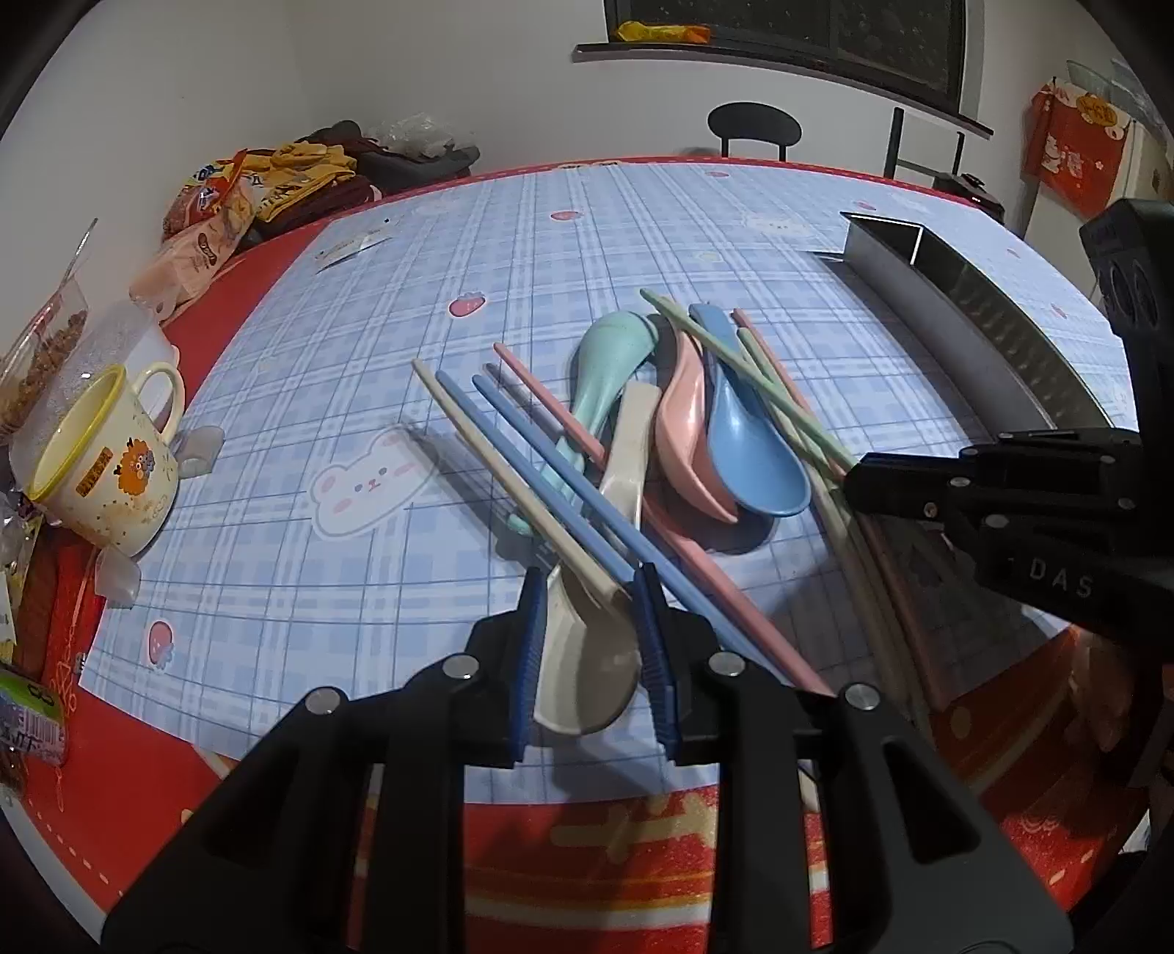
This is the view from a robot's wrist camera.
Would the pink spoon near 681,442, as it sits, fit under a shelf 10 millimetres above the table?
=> No
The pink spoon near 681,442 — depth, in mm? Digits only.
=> 163
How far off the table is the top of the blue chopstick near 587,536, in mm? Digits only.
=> 26
